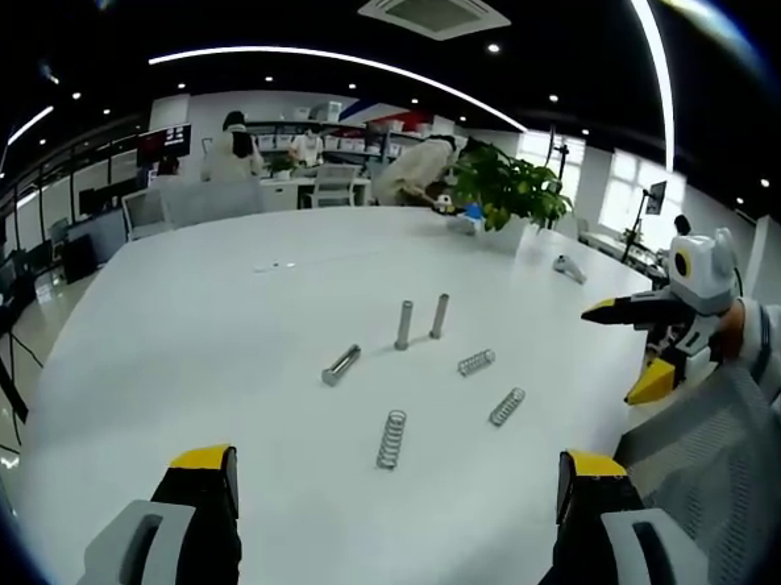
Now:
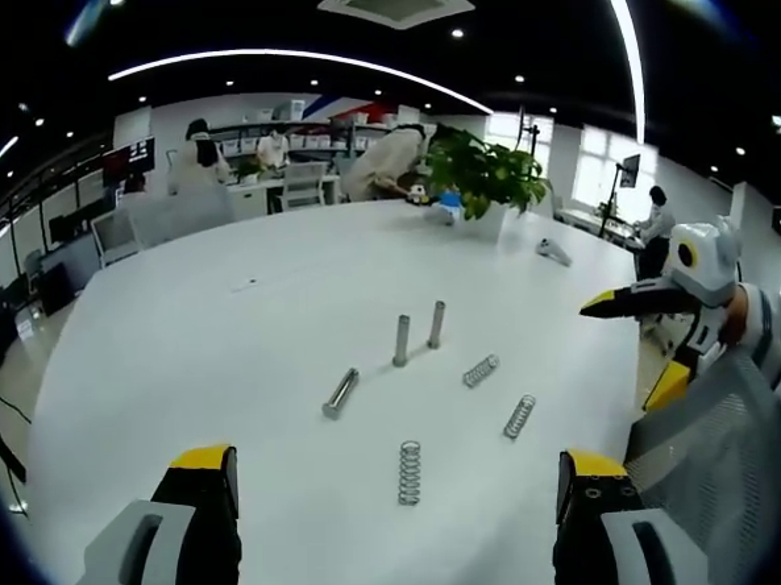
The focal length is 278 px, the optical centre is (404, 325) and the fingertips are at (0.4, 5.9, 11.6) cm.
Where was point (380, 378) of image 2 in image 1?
[381, 357]
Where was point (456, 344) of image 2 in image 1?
[457, 337]
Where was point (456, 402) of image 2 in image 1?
[449, 387]
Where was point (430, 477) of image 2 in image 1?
[412, 448]
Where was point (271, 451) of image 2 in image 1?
[269, 414]
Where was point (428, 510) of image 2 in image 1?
[410, 486]
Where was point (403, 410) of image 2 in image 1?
[397, 386]
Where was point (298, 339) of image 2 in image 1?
[309, 317]
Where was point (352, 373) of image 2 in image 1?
[354, 349]
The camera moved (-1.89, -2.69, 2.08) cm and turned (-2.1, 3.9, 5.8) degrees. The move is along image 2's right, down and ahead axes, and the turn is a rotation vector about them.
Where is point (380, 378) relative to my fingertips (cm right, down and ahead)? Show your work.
Same point in image 1: (381, 357)
Lens distortion: small
With the camera's turn undone = (381, 357) rotated by (2.1, -3.9, -5.8) degrees = (365, 350)
Parallax in y = 350 - 378 = -28 px
Pixels from centre = 350 - 325 = 25 px
Depth = (focal length * move down - pixels from centre * move ahead) / parallax = (278 * (-2.69) - 25 * 2.08) / (-28) = (-747.82 - 52) / (-28) = -799.82 / (-28) = 28.6 cm
Right of the camera = (x - centre x) * depth / focal length = (380 - 404) * 28.6 / 278 = -2.5 cm
Down from the camera = (y - centre y) * depth / focal length = (378 - 325) * 28.6 / 278 = 5.5 cm
Offset = (right, down, depth) - fingertips = (-2.5, 5.5, 28.6) - (0.4, 5.9, 11.6) = (-2.9, -0.4, 17.0) cm
Is that point where the fingertips would close? no
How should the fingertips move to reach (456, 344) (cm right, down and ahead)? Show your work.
Same point in image 1: (457, 337)
Lens distortion: small
With the camera's turn undone = (457, 337) rotated by (2.1, -3.9, -5.8) degrees = (438, 322)
Parallax in y = 322 - 344 = -22 px
Pixels from centre = 322 - 325 = -3 px
Depth = (focal length * move down - pixels from centre * move ahead) / parallax = (278 * (-2.69) - (-3) * 2.08) / (-22) = (-747.82 - (-6.24)) / (-22) = -741.58 / (-22) = 33.7 cm
Right of the camera = (x - centre x) * depth / focal length = (456 - 404) * 33.7 / 278 = 6.3 cm
Down from the camera = (y - centre y) * depth / focal length = (344 - 325) * 33.7 / 278 = 2.3 cm
Offset = (right, down, depth) - fingertips = (6.3, 2.3, 33.7) - (0.4, 5.9, 11.6) = (5.9, -3.6, 22.1) cm
Is that point where the fingertips would close? no
